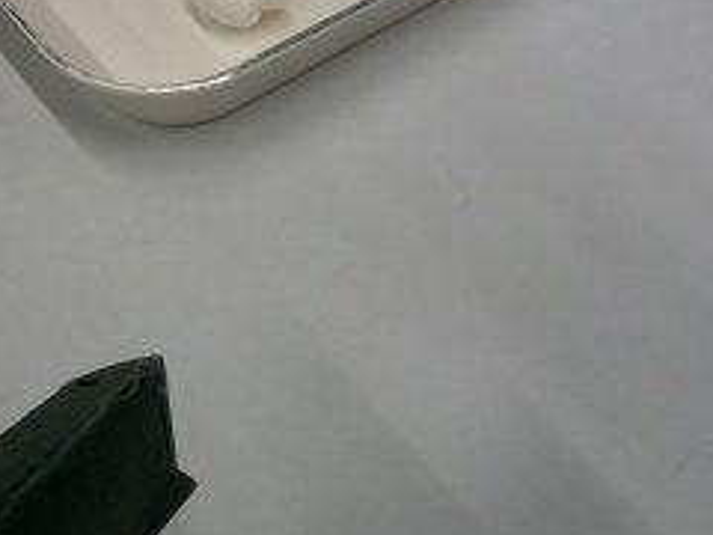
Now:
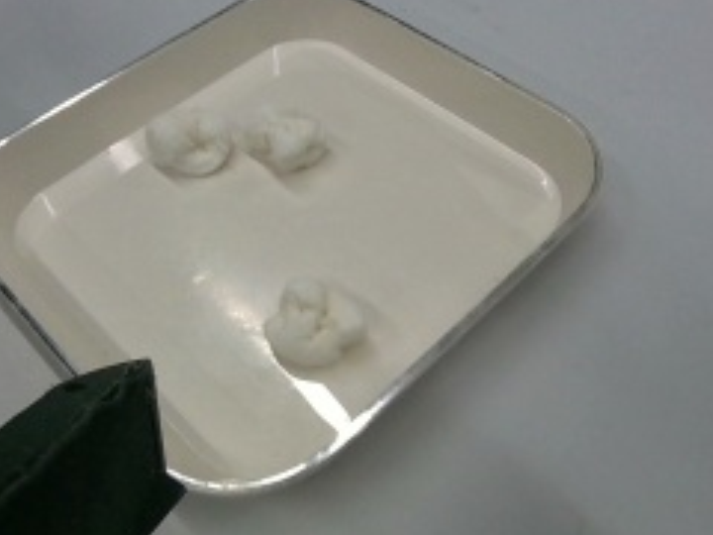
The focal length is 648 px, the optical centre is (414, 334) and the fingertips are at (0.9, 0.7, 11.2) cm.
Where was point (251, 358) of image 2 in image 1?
[168, 11]
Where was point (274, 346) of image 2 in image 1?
out of view
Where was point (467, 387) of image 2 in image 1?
[380, 74]
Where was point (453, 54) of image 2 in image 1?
out of view
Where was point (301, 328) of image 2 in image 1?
out of view
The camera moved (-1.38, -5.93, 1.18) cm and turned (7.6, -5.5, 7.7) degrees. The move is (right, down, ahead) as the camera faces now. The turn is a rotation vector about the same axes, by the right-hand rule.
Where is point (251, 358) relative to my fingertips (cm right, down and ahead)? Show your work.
Match in image 1: (168, 11)
Lens distortion: small
Corrected for the turn = (168, 11) rotated by (-7.6, 5.5, -7.7) degrees = (215, 149)
Disparity in y = 149 − 358 = -209 px
Pixels from centre = 149 − 334 = -185 px
Depth = (focal length × move down − pixels from centre × move ahead) / disparity = (648 × (-5.93) − (-185) × 1.18) / (-209) = (-3842.64 − (-218.3)) / (-209) = -3624.34 / (-209) = 17.3 cm
Right of the camera = (x − centre x) × depth / focal length = (251 − 414) × 17.3 / 648 = -4.4 cm
Down from the camera = (y − centre y) × depth / focal length = (358 − 334) × 17.3 / 648 = 0.6 cm
Offset = (right, down, depth) − fingertips = (-4.4, 0.6, 17.3) − (0.9, 0.7, 11.2) = (-5.3, -0.1, 6.1) cm
Between the fingers? no
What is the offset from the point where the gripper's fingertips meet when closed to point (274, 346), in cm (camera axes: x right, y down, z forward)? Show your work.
Match in image 1: out of view, so can't triangulate
Estimated depth ≈ 16.8 cm
Right of the camera = (x − centre x) × depth / focal length = (274 − 414) × 16.8 / 648 = -3.6 cm
Down from the camera = (y − centre y) × depth / focal length = (346 − 334) × 16.8 / 648 = 0.3 cm
Offset = (right, down, depth) − fingertips = (-3.6, 0.3, 16.8) − (0.9, 0.7, 11.2) = (-4.5, -0.4, 5.6) cm
Between the fingers? no
